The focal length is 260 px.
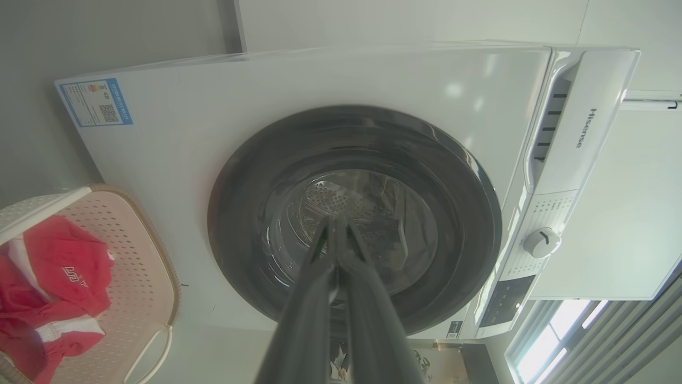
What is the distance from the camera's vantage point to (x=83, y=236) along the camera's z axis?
0.41 metres

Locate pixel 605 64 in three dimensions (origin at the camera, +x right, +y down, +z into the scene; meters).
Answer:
(0.337, -0.180, 0.315)

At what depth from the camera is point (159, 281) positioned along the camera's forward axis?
47.9cm

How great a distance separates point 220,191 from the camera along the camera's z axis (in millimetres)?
397

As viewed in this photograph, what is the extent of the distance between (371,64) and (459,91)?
118 mm

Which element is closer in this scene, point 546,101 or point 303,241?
point 546,101

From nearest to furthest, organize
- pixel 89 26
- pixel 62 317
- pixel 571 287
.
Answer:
pixel 62 317, pixel 89 26, pixel 571 287

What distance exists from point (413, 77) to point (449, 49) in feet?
0.16

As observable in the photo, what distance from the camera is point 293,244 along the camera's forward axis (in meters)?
0.51

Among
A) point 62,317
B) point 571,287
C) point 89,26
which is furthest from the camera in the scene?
point 571,287

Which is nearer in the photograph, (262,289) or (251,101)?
(251,101)

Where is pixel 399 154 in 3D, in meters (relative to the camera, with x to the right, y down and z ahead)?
(0.079, -0.068, 0.358)

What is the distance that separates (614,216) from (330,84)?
0.60 m

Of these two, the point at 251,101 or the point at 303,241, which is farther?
the point at 303,241

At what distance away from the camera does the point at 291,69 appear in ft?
1.08

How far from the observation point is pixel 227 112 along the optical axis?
0.37 m

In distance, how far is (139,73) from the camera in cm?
35.1

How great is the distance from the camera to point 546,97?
33.4 cm

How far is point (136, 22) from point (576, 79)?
81.9 cm

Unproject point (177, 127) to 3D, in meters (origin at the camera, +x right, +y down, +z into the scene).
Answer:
(-0.248, -0.116, 0.386)

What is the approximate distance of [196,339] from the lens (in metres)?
0.76

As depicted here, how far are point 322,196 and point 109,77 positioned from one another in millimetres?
366

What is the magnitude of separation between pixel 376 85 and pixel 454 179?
16.5 centimetres
